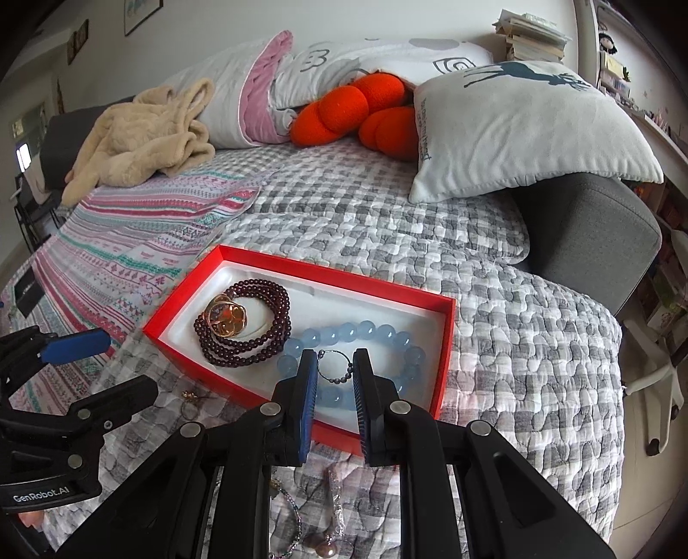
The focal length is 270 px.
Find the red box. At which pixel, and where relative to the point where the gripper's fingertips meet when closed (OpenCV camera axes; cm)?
(445, 344), offset (5.7, -0.8, 0.3)

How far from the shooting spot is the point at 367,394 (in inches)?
3.40

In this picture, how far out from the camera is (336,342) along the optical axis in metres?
0.15

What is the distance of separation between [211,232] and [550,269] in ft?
1.55

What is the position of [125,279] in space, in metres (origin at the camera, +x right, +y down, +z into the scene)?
(-0.345, -0.018, 0.331)

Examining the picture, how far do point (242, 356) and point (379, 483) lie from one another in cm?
11.3

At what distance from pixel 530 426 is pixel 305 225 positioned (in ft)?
1.02

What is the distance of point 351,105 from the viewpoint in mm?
502

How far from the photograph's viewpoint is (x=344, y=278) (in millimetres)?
170

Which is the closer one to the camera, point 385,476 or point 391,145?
point 385,476

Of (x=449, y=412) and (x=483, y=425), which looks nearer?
(x=483, y=425)

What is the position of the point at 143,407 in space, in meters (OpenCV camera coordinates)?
(-0.101, 0.061, 0.101)

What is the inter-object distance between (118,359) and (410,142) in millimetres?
566

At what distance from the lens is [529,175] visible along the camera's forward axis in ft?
0.79

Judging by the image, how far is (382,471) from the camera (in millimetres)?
130

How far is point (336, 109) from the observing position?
50.7 centimetres

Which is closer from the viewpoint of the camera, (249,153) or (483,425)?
(483,425)

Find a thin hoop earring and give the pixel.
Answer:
(334, 366)

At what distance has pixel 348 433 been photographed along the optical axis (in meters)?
0.10
